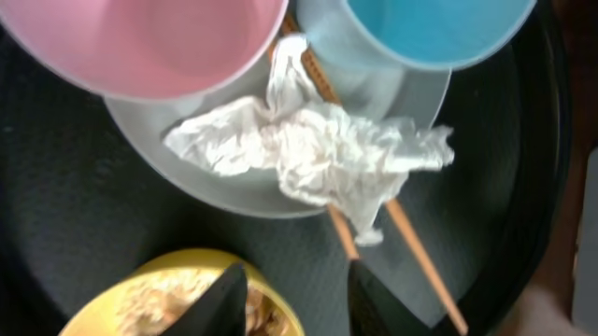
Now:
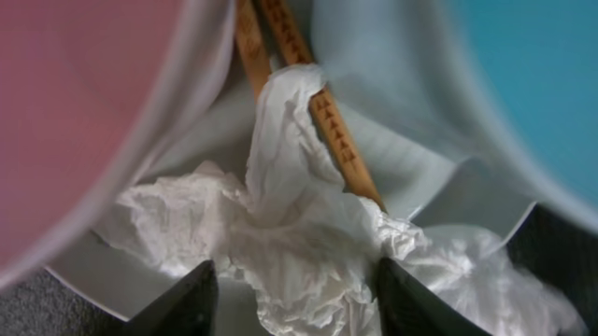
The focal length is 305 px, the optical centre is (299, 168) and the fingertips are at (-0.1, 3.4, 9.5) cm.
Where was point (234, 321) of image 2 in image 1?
[264, 202]
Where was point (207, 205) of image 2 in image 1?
[246, 122]
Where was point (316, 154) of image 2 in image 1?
[306, 86]
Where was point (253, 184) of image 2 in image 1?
[271, 102]
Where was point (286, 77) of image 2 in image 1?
[287, 41]
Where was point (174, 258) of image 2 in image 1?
[223, 158]
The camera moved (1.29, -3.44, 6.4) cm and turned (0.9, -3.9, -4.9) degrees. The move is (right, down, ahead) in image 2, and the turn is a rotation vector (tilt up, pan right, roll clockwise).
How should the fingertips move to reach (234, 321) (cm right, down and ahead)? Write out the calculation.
In image 1: (264, 202)
Lens distortion: small
Without the rotation = (264, 202) rotated by (-0.9, 3.9, 4.9) degrees = (282, 204)
Shift in y = 204 - 321 = -117 px
Pixels from centre = 204 - 168 = 36 px
Depth = (focal length · move down - pixels from centre · move ahead) / shift = (305 · (-3.44) - 36 · 6.4) / (-117) = (-1049.2 - 230.4) / (-117) = -1279.6 / (-117) = 10.9 cm
Right of the camera = (x - centre x) · depth / focal length = (234 - 299) · 10.9 / 305 = -2.3 cm
Down from the camera = (y - centre y) · depth / focal length = (321 - 168) · 10.9 / 305 = 5.5 cm
Offset = (right, down, depth) - fingertips = (-2.3, 5.5, 10.9) - (-0.1, 3.4, 9.5) = (-2.2, 2.1, 1.4) cm
Between the fingers? no
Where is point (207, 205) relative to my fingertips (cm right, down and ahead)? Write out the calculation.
In image 1: (246, 122)
Lens distortion: small
Without the rotation = (246, 122) rotated by (-0.9, 3.9, 4.9) degrees = (271, 124)
Shift in y = 124 - 205 = -81 px
Pixels from centre = 124 - 168 = -44 px
Depth = (focal length · move down - pixels from centre · move ahead) / shift = (305 · (-3.44) - (-44) · 6.4) / (-81) = (-1049.2 - (-281.6)) / (-81) = -767.6 / (-81) = 9.5 cm
Right of the camera = (x - centre x) · depth / focal length = (207 - 299) · 9.5 / 305 = -2.9 cm
Down from the camera = (y - centre y) · depth / focal length = (205 - 168) · 9.5 / 305 = 1.2 cm
Offset = (right, down, depth) - fingertips = (-2.9, 1.2, 9.5) - (-0.1, 3.4, 9.5) = (-2.8, -2.2, 0.0) cm
Between the fingers? no
